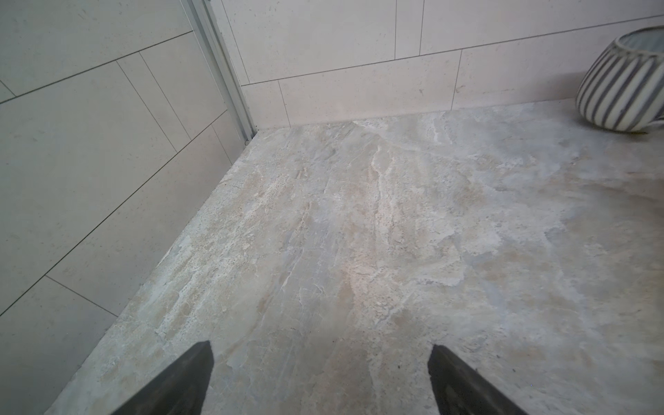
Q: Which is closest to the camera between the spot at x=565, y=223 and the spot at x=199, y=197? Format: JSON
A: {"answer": "spot at x=565, y=223"}
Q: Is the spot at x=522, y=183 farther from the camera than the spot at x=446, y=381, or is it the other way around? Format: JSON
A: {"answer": "spot at x=522, y=183"}
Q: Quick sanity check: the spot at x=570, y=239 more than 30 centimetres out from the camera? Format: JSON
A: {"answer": false}
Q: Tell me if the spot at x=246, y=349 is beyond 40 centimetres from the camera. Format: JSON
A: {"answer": false}
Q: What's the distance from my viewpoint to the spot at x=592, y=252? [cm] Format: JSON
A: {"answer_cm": 17.3}
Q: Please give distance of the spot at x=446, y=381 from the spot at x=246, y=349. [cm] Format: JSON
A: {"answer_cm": 14.6}
